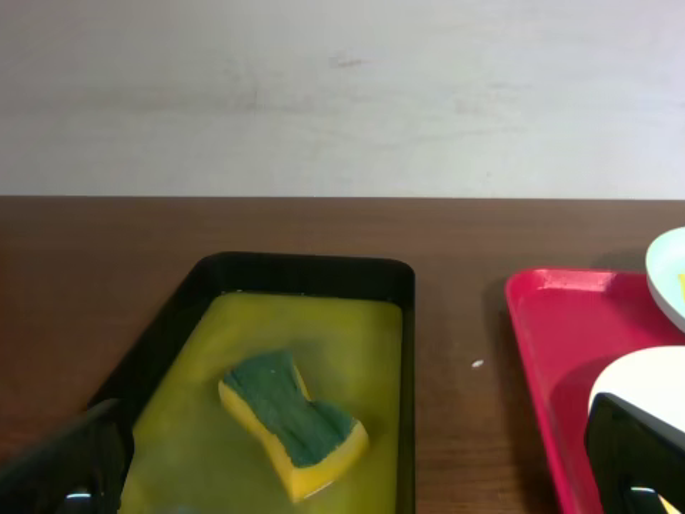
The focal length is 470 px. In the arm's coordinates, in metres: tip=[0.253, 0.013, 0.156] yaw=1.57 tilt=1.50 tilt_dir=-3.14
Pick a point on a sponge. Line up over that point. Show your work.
Sponge: pixel (311, 436)
Spot straight below the gripper: below the image
Error right in the image: about -0.027 m
Error up in the image: about 0.110 m
Image right, in the arm's axes = (cos(yaw), sin(yaw)) = (cos(1.57), sin(1.57)) = (0.001, 1.000)
Image up, in the arm's axes = (-sin(yaw), cos(yaw)) = (-1.000, 0.001)
Move = error right * image right + error up * image up = -0.027 * (0.001, 1.000) + 0.110 * (-1.000, 0.001) = (-0.110, -0.027) m
New position = tip + move = (0.253, 0.013) + (-0.110, -0.027) = (0.143, -0.014) m
Length of the move = sqrt((-0.110)^2 + (-0.027)^2) = 0.113 m
Lined up before the move (within 0.02 m)? 0.113 >= 0.02, so no
